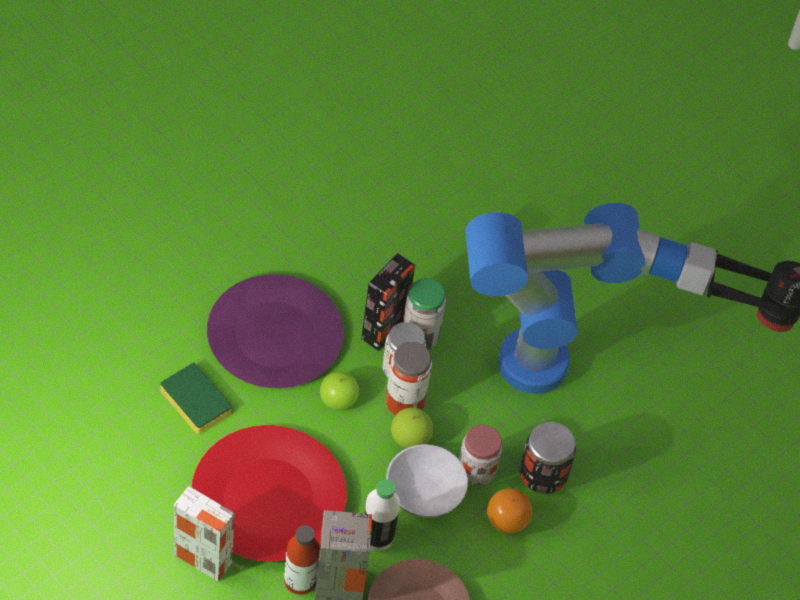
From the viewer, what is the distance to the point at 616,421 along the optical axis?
383.9 cm

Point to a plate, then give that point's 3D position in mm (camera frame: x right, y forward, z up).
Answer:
[275,331], at (-223, 3878, -57)

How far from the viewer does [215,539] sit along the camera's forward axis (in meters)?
3.479

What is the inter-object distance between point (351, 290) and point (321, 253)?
0.098m

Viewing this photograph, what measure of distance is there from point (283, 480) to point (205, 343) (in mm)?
312

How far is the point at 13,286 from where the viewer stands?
388.8 cm

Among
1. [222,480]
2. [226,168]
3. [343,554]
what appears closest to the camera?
[343,554]

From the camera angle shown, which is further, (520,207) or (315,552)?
(520,207)

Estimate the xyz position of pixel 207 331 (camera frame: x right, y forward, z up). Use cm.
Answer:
(-34.3, 385.0, -5.6)

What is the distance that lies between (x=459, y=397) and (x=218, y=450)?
44.5 cm

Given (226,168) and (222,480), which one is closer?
(222,480)

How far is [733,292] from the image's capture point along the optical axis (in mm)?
3713

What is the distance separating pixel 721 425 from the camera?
12.642 ft

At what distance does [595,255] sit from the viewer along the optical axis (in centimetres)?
368.5

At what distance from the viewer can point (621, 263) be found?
3717mm

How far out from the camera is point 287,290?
3922 mm

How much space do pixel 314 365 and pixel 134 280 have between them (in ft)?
1.222

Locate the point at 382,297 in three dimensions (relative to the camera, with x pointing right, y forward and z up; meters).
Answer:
(-0.030, 3.745, 0.004)

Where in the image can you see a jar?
(426, 308)
